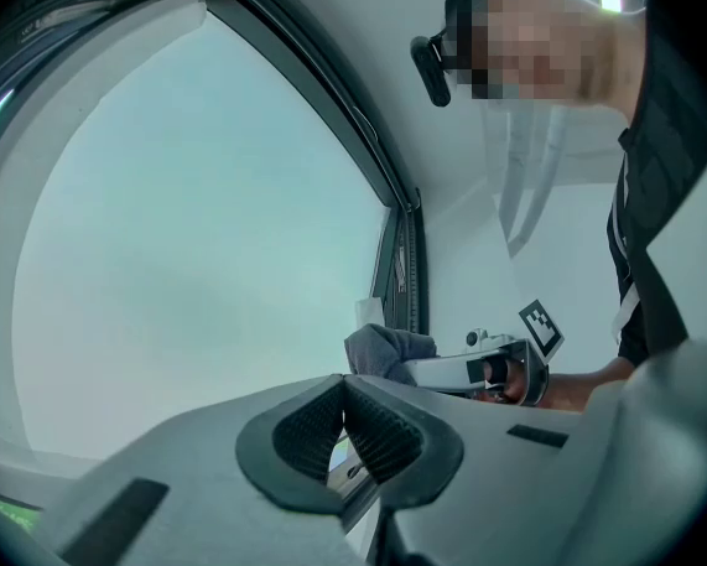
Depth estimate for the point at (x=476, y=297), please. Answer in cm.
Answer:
48.7
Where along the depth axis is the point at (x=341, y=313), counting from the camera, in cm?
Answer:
46.9
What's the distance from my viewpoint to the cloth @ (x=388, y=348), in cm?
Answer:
15.1
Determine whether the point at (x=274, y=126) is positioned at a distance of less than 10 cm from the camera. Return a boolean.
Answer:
False
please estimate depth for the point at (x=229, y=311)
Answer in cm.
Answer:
23.6
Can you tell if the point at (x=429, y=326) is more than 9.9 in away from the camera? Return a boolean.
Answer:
True
